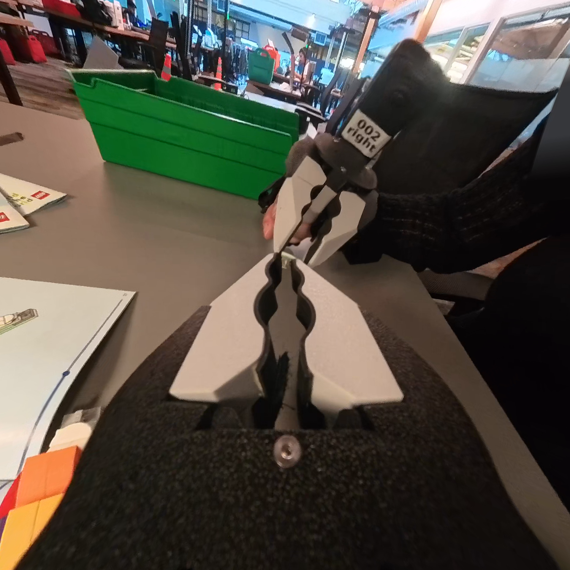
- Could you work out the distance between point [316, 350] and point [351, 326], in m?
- Approximately 0.018 m
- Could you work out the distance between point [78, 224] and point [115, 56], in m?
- Approximately 4.234 m
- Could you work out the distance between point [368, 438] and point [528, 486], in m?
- Approximately 0.208 m
